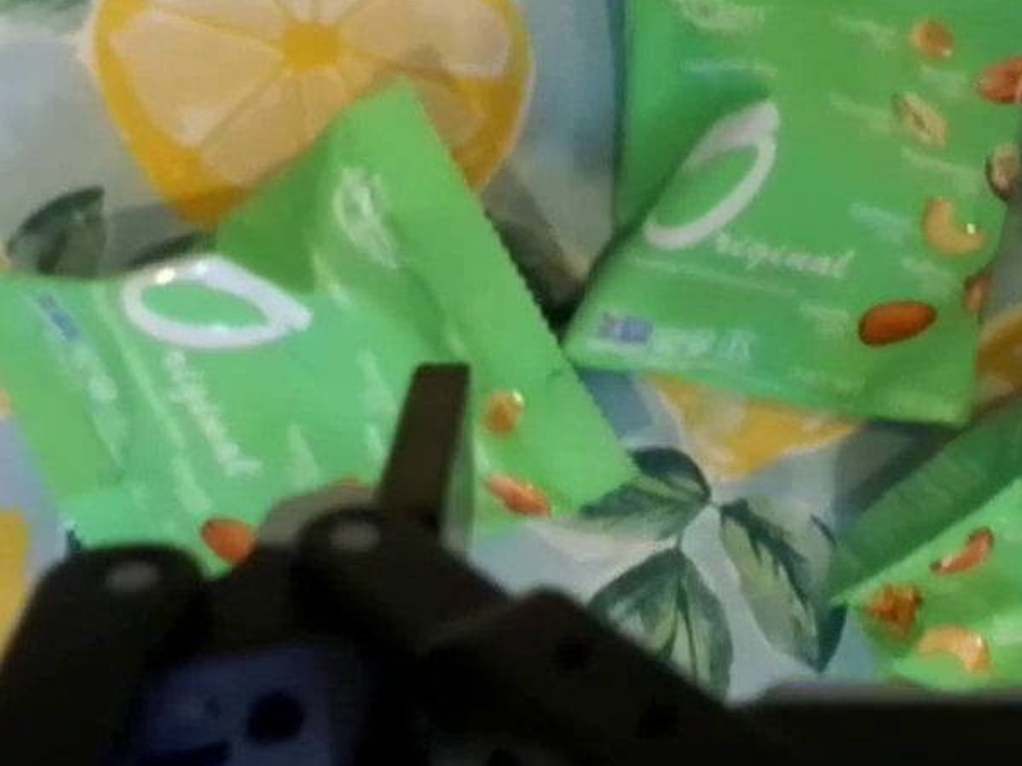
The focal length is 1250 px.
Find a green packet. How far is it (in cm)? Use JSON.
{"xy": [835, 45], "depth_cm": 23.4}
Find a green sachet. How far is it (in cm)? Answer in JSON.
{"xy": [1009, 586], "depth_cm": 23.4}
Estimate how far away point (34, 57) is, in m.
0.233
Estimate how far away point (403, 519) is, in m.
0.119
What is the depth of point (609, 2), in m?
0.239
